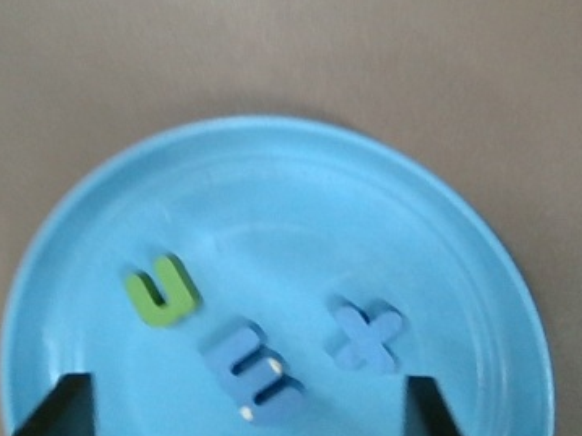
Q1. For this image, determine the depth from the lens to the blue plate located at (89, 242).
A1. 24.1 cm.

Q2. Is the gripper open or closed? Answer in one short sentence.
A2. The gripper is open.

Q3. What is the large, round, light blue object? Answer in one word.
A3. Plate

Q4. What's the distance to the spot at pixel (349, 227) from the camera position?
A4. 23.3 cm.

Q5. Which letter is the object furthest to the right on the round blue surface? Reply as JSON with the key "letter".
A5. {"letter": "x"}

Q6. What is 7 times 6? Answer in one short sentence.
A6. 7 times 6 is 42.

